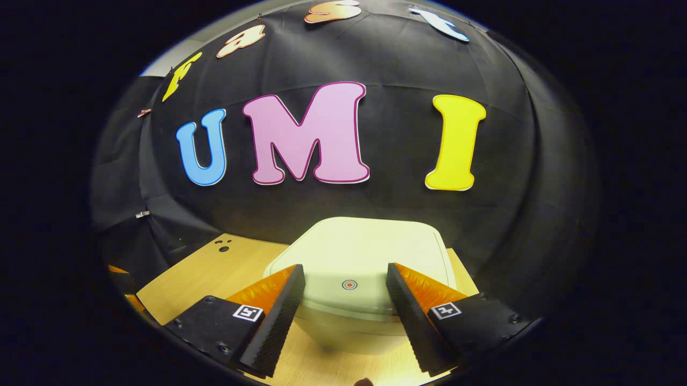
The distance between the camera and the lid at (370,252) comes out to 19.7cm.
The camera depth at point (417,98) is 31.8cm.
The distance separating point (417,98) and point (321,183) is roughly 35.9cm.
The estimated depth of point (364,199) from the camera is 47.7cm.
